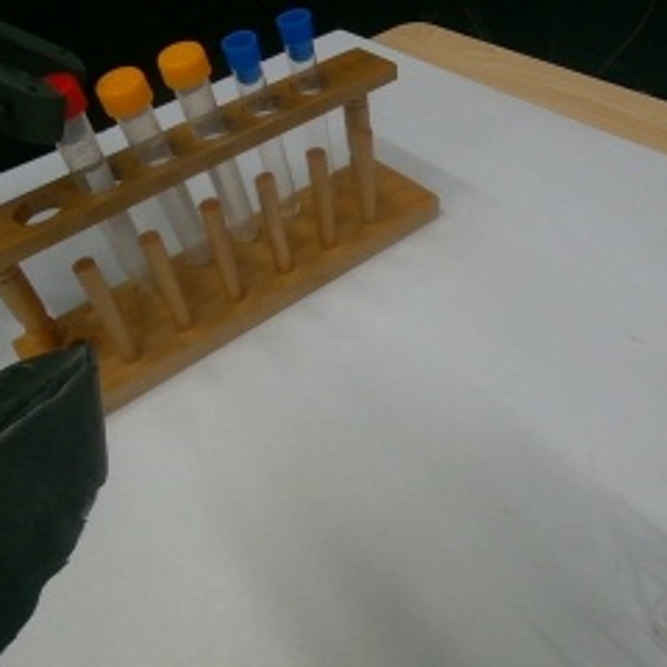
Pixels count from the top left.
1. Imagine wiping the image blank with a sideways stroke beginning at the right border. Does the orange cap at (x=120, y=90) vanish ahead of the centre point?
no
2. Turning the image 90 degrees counterclockwise, in which half would the orange cap at (x=120, y=90) land, bottom or top?
bottom
3. To remove the part of the wooden rack at (x=154, y=326) from the shot by discarding one half, right or left, which half goes?
left
